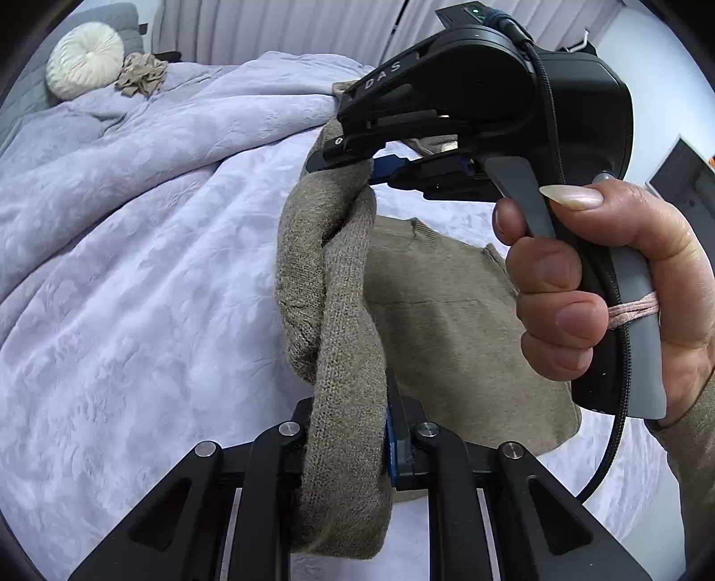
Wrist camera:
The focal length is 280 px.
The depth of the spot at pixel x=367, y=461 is 74 millimeters.
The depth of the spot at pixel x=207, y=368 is 194 millimeters.
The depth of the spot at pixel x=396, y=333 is 239 millimeters.
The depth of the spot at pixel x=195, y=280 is 230 millimeters.
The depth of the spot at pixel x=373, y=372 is 93 millimeters.
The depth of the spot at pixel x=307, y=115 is 439 millimeters.
